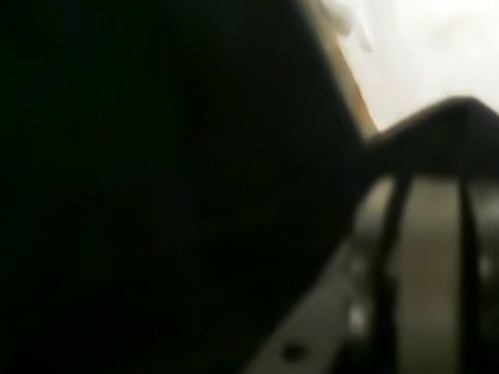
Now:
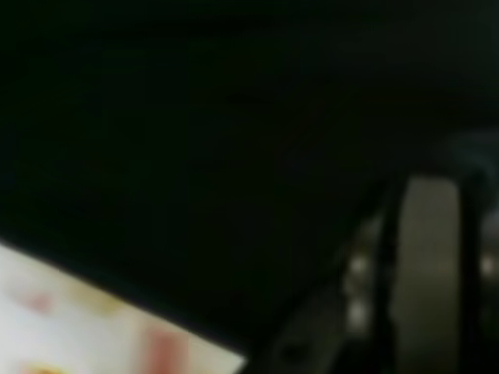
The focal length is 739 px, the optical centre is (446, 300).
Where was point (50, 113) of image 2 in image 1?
out of view
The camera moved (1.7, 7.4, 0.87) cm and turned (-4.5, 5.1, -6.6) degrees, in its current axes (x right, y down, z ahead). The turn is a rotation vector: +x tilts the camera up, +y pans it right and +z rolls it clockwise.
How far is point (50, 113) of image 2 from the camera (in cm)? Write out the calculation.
Same point in image 1: out of view, so can't triangulate
Depth ≈ 15.7 cm
